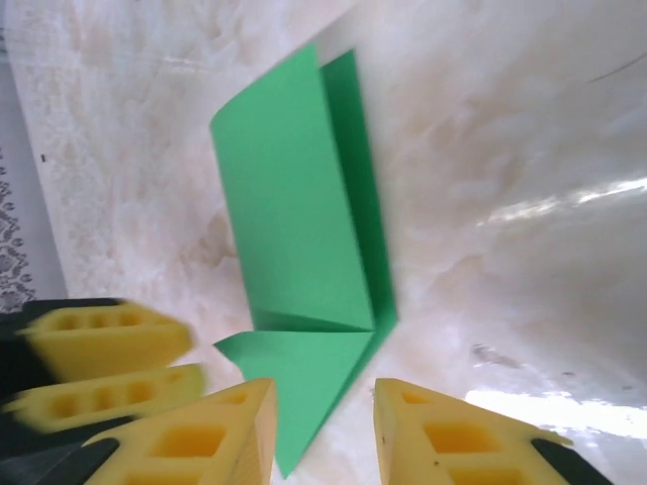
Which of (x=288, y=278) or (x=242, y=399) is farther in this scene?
(x=288, y=278)

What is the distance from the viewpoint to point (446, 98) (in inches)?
4.50

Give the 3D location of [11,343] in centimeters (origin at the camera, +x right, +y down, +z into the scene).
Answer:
(-11.1, 3.4, 14.0)

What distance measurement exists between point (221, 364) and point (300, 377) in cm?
8.8

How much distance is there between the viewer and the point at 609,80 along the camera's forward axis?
8.7cm

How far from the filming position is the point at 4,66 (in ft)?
1.96

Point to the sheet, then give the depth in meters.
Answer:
(298,222), 0.164 meters

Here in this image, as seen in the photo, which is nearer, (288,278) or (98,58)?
(288,278)

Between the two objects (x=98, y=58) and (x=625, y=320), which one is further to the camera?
(x=98, y=58)

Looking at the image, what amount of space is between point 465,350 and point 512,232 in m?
0.04

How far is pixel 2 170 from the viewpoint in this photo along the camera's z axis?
24.14 inches

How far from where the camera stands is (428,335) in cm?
13.3

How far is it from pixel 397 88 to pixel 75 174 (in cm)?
43.2

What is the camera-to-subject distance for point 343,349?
16.0 centimetres

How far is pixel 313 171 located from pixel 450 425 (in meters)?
0.10

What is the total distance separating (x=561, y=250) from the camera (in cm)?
9.9

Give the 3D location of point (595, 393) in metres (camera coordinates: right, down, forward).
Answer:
(0.069, 0.037, 0.099)

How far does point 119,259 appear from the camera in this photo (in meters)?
0.37
